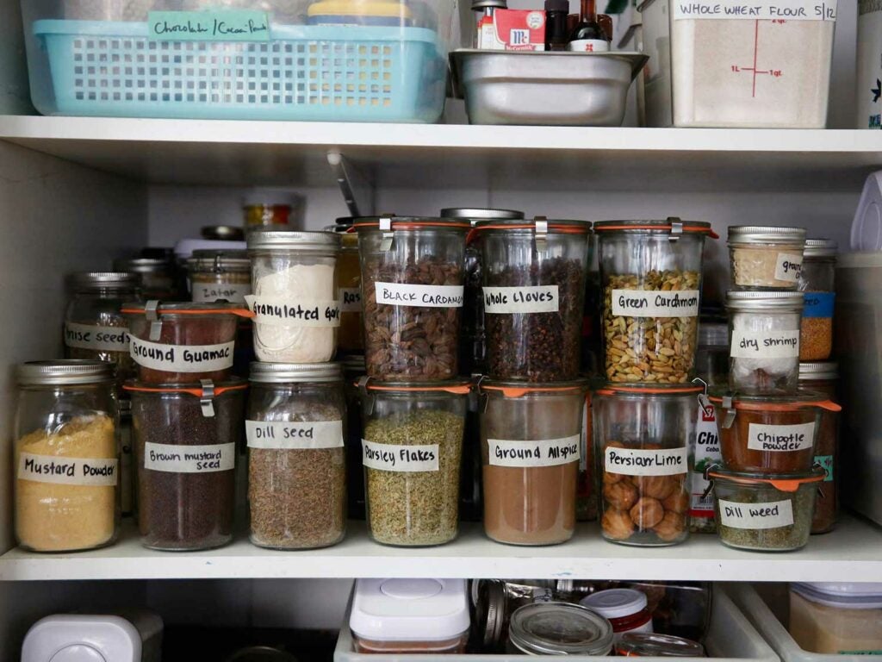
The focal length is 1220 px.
In the real scene, point column 444, row 423 and the dill seed jar near column 296, row 454 are separated by 137 mm, point to point.
The camera sees the glass mason jar near column 67, row 455 at a depth of 1091 mm.
In camera coordinates, the white plastic lid near column 409, row 609 has a depth of 1107 mm.
In camera coordinates, the dill seed jar near column 296, row 454 has a depth of 1099 mm.
The z-distance from the camera to the teal plastic basket near column 245, row 73 is 1099 mm.
